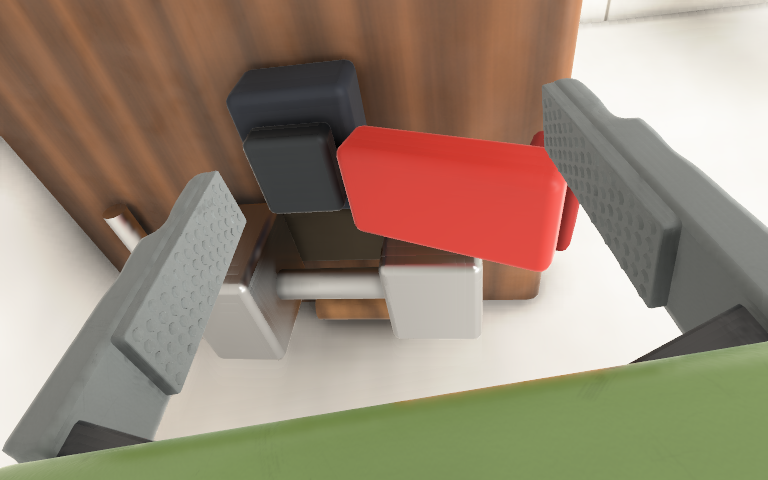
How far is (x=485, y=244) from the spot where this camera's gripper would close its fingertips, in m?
0.14

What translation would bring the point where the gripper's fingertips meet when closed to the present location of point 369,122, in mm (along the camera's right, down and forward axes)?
(-10, -69, 213)

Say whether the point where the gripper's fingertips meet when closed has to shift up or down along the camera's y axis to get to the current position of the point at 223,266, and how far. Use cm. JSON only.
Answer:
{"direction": "down", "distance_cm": 3.4}

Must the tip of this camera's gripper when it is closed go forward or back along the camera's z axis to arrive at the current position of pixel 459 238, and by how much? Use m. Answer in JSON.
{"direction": "forward", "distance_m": 0.126}

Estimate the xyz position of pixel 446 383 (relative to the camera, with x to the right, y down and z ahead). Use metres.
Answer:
(0.063, 0.144, 0.441)

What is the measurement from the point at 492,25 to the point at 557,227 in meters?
0.15

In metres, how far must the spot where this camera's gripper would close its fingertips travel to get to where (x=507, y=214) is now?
0.12

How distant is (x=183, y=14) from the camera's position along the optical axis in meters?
0.31

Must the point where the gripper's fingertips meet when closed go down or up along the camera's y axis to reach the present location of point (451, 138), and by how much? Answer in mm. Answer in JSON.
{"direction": "up", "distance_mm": 33}

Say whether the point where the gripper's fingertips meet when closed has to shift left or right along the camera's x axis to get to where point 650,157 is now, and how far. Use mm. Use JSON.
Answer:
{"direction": "right", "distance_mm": 55}

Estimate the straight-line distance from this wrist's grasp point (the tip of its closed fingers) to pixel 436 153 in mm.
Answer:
109

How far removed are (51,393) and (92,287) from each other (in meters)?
0.50

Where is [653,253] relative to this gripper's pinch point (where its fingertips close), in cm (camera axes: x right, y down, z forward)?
(5.1, 2.9, -6.3)

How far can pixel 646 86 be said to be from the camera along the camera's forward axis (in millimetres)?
775

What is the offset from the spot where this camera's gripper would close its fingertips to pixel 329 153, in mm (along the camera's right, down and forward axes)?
(-35, -32, 153)

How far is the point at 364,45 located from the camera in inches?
12.33

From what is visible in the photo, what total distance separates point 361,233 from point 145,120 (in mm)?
213

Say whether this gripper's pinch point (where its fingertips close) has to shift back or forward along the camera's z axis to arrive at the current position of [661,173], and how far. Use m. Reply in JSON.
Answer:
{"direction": "back", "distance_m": 0.060}

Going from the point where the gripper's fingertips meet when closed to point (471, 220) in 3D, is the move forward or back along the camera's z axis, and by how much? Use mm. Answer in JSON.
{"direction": "forward", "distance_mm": 111}

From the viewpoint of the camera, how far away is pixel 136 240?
1.516 feet
